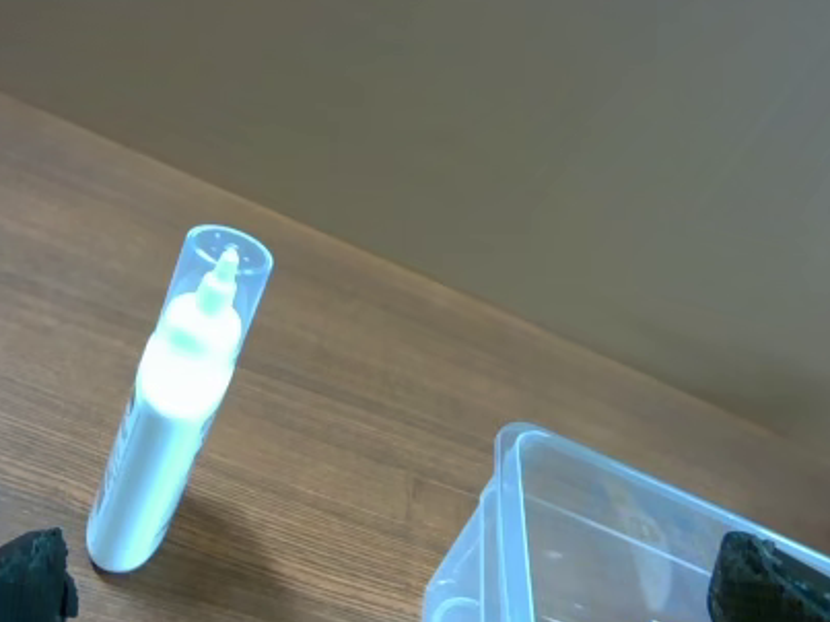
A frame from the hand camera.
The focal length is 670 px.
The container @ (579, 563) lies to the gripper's right.
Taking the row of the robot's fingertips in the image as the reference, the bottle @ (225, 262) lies above it.
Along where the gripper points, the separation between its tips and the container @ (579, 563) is 162 mm.
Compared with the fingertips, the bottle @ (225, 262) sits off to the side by 56 mm to the left.
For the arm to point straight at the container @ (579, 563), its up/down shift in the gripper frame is 164 mm down.
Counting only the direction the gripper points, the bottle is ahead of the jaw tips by 138 mm.
